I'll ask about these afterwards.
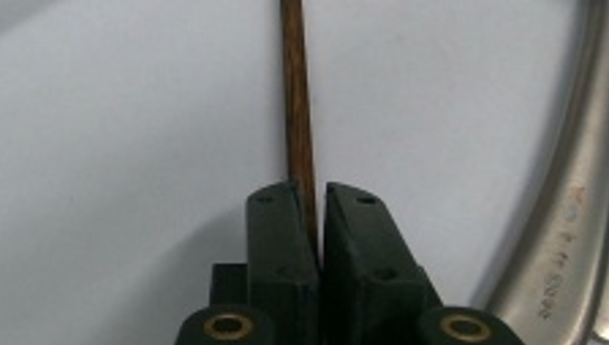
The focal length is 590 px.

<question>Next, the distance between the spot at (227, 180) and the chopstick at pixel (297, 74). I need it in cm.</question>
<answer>I get 3.0 centimeters.</answer>
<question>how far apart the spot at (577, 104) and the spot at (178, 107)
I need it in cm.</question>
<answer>8.6 centimeters</answer>
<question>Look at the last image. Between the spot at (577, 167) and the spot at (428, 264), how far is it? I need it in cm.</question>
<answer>Looks like 3.7 centimeters.</answer>
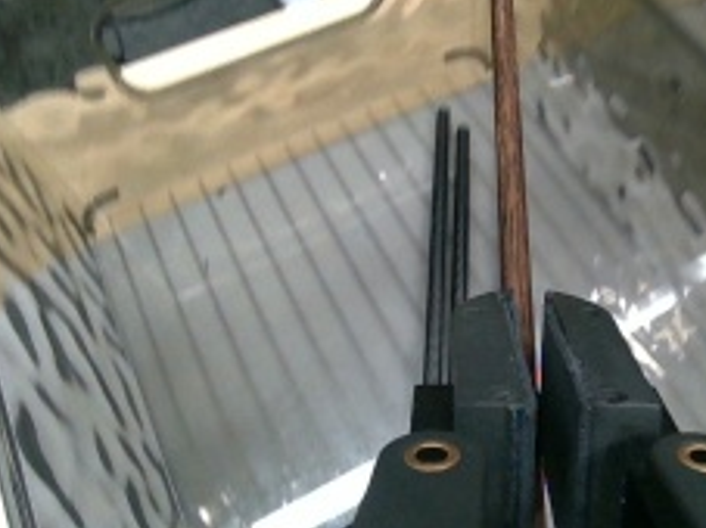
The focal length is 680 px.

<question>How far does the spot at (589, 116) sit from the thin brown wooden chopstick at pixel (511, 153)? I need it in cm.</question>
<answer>Around 9.0 centimeters.</answer>
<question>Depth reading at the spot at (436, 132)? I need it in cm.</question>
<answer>About 22.8 centimeters from the camera.</answer>
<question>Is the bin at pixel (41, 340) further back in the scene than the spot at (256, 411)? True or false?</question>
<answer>false</answer>
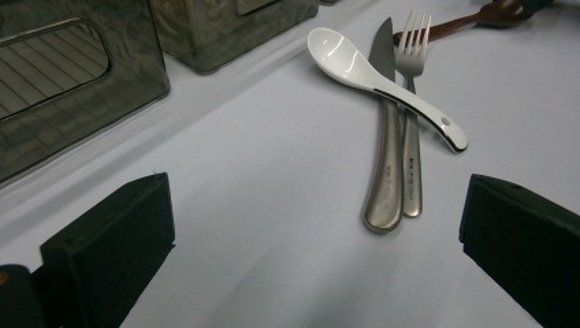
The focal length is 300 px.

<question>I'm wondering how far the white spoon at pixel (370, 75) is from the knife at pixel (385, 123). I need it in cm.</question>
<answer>~4.3 centimeters</answer>
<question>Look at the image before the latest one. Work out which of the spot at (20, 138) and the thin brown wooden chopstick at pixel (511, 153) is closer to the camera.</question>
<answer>The thin brown wooden chopstick at pixel (511, 153) is closer to the camera.</answer>
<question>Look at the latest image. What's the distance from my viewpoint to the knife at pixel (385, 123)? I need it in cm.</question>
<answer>The depth is 19.2 centimeters.</answer>
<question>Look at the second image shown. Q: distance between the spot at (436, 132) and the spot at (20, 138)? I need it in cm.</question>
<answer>Roughly 12.2 centimeters.</answer>
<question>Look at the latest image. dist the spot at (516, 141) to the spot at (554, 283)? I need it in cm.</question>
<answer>Estimated: 17.3 centimeters.</answer>
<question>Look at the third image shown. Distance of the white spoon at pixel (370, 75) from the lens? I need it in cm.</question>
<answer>Roughly 21.3 centimeters.</answer>
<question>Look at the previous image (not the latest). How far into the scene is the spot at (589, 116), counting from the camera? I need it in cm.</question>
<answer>Somewhere near 19.6 centimeters.</answer>
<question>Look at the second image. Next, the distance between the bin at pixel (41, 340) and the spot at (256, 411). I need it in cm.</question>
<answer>That's roughly 6.0 centimeters.</answer>
